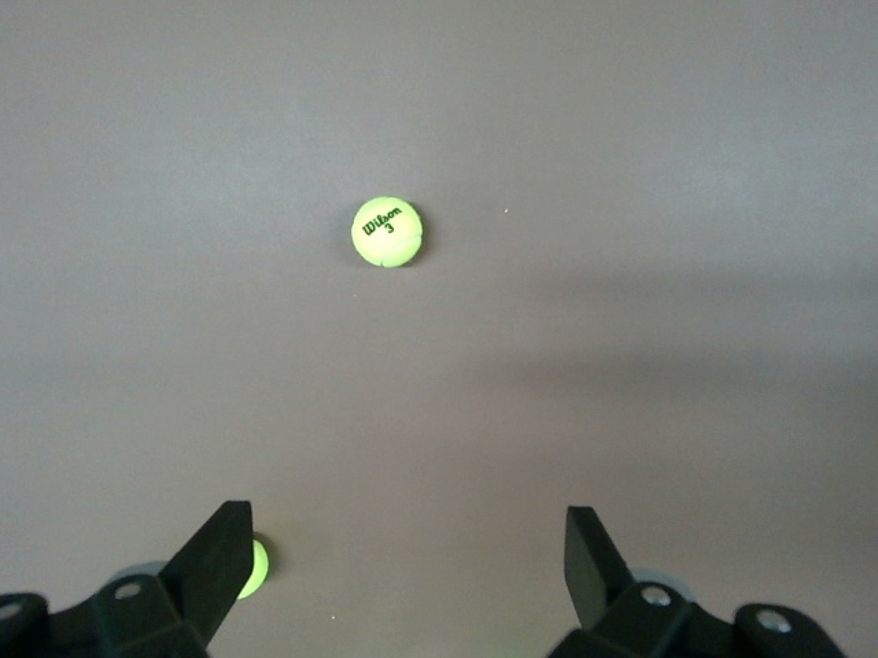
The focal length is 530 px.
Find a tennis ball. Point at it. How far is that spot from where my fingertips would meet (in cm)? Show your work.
Where the fingertips would meet: at (409, 535), depth ~ 16.4 cm
Tennis ball: at (384, 232), depth ~ 49.7 cm
Forward = object depth - fingertip depth = 49.7 - 16.4 = 33.3 cm
Right of the fingertips ~ -4.4 cm
Down from the fingertips ~ -15.8 cm
Distance = sqrt(forward**2 + right**2 + down**2) = sqrt(33.3**2 + (-4.4)**2 + (-15.8)**2) = 37.1 cm
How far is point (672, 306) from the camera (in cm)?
56.7
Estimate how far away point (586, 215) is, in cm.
55.1
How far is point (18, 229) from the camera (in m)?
0.567
